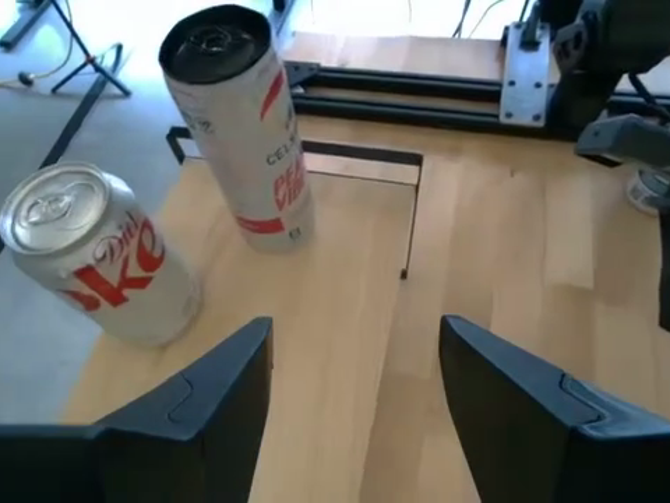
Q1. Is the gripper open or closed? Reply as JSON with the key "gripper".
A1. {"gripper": "open"}

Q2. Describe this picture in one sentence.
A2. Two drink cans stand near the left edge of a wooden table, seen between the dark fingers of a gripper, with black rails and other equipment at the back.

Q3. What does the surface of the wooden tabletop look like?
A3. It is light brown wood with visible grain and planks of slightly different shades.

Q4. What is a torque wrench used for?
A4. It is used to tighten a bolt or nut to a specific amount of turning force.

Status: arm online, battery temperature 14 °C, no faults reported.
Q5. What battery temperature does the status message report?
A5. 14 °C

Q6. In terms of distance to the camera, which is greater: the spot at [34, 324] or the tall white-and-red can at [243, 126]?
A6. spot at [34, 324]

